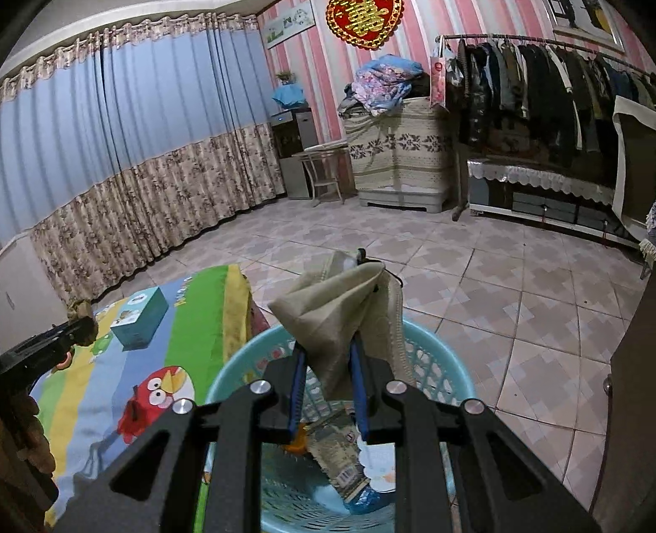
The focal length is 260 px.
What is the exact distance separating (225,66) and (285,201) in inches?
71.33

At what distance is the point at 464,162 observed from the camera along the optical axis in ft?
5.44

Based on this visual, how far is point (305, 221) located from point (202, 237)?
1.14 metres

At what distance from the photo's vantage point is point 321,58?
80.53 inches

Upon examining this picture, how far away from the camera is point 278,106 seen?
2656mm

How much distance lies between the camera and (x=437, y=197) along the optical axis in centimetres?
174.2

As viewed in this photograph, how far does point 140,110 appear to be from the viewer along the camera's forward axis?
160.8 centimetres

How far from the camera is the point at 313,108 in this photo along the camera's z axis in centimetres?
247.7

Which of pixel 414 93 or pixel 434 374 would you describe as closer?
pixel 434 374

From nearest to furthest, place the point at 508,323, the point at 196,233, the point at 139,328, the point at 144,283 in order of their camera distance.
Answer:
1. the point at 139,328
2. the point at 508,323
3. the point at 144,283
4. the point at 196,233

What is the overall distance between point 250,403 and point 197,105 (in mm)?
2902

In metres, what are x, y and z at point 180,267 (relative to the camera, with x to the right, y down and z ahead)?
(-1.214, 0.006, 1.879)

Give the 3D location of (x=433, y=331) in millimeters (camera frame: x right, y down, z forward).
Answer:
(387, 234, 868)

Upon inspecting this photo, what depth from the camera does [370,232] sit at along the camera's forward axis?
1.71m

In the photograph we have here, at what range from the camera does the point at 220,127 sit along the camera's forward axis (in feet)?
7.53

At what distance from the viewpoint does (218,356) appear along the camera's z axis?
0.30 meters

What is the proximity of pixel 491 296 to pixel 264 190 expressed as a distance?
261.9cm

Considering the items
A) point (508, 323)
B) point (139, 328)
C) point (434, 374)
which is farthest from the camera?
point (508, 323)

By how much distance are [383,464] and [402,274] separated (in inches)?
40.16

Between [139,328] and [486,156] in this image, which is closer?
[139,328]

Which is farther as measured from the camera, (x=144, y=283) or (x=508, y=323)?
(x=144, y=283)

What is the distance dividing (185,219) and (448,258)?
236.2cm

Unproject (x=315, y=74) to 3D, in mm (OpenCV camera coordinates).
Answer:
(-133, -2055, 2204)
